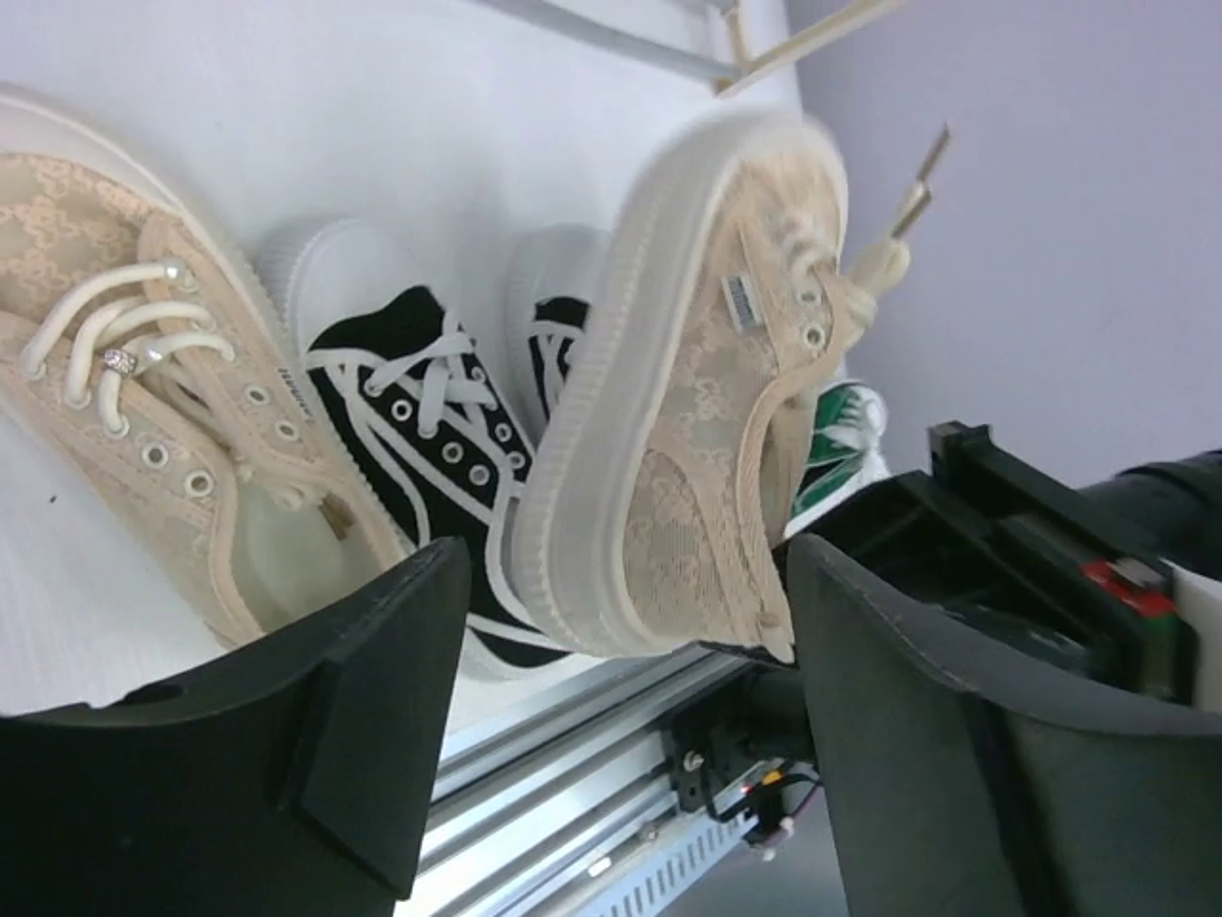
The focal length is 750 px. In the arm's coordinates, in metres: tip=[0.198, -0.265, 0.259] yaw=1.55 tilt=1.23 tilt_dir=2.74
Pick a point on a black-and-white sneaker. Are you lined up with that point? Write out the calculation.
Black-and-white sneaker: at (558, 258)
Spot straight below the gripper: (276, 578)
Error right in the picture ≈ 0.146 m
Error up in the picture ≈ 0.182 m
Picture right, in the arm's axes = (cos(yaw), sin(yaw)) = (cos(1.55), sin(1.55)) = (0.021, 1.000)
Picture up, in the arm's axes = (-sin(yaw), cos(yaw)) = (-1.000, 0.021)
Move = error right × picture right + error up × picture up = 0.146 × (0.021, 1.000) + 0.182 × (-1.000, 0.021) = (-0.179, 0.150) m
Goal = tip + move = (0.198, -0.265) + (-0.179, 0.150) = (0.019, -0.115) m
Length of the move = √((-0.179)² + 0.150²) = 0.234 m
Lined up (within 0.02 m)? 0.234 ≥ 0.02, so no
